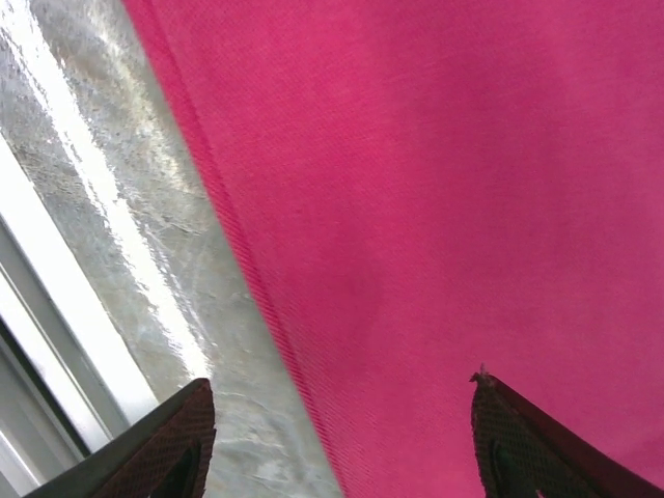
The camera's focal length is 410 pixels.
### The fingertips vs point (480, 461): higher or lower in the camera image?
The fingertips are higher in the camera image.

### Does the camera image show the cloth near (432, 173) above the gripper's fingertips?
Yes.

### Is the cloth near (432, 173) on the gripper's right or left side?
From what I can see, right.

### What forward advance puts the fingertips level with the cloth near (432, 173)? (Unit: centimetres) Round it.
6 centimetres forward.

